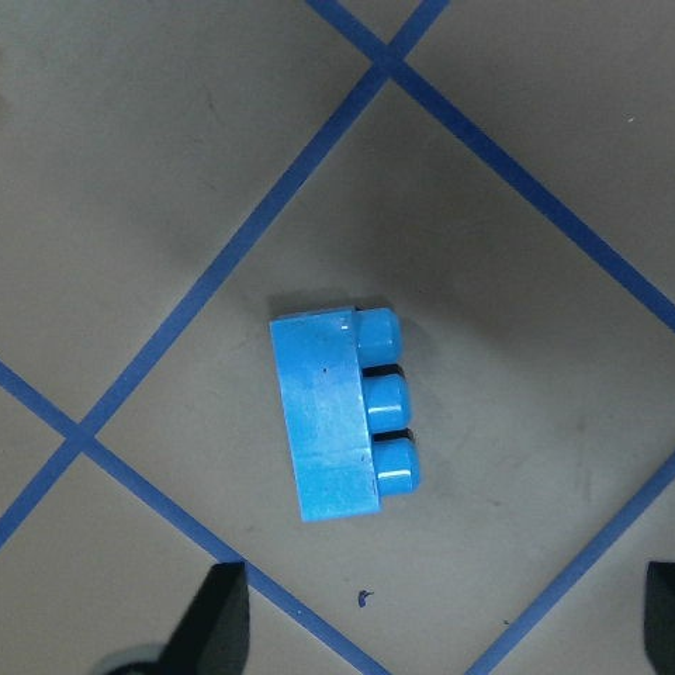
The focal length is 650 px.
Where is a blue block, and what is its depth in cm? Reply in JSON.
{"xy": [338, 407], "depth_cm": 29.3}
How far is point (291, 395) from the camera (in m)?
0.29
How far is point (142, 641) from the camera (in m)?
0.34
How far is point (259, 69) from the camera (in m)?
0.30
